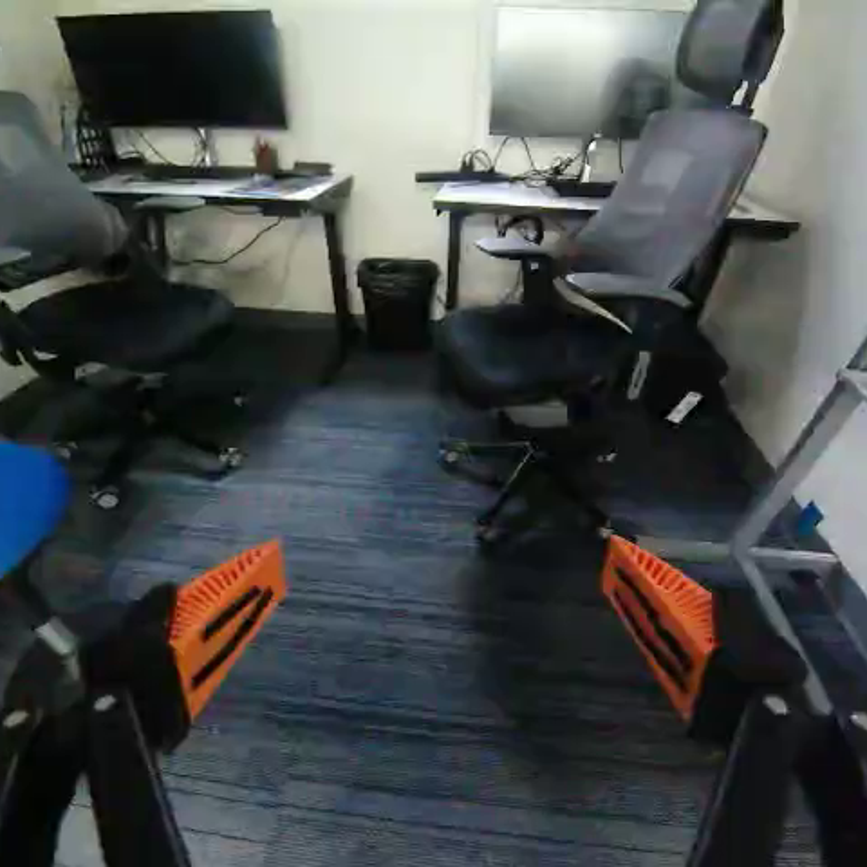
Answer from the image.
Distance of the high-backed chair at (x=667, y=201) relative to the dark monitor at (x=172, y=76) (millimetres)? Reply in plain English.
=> In the real scene, the dark monitor at (x=172, y=76) and the high-backed chair at (x=667, y=201) are separated by 1870 mm, point to point.
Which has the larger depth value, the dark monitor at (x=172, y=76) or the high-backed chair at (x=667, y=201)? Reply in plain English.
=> Comparing the dark monitor at (x=172, y=76) with the high-backed chair at (x=667, y=201), the object at greater depth is the dark monitor.
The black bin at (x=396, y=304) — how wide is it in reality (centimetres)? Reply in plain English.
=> For the black bin at (x=396, y=304), the width is 32.5 cm.
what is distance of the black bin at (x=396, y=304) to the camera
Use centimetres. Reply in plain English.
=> The range from the camera to the black bin at (x=396, y=304) is 207.6 cm.
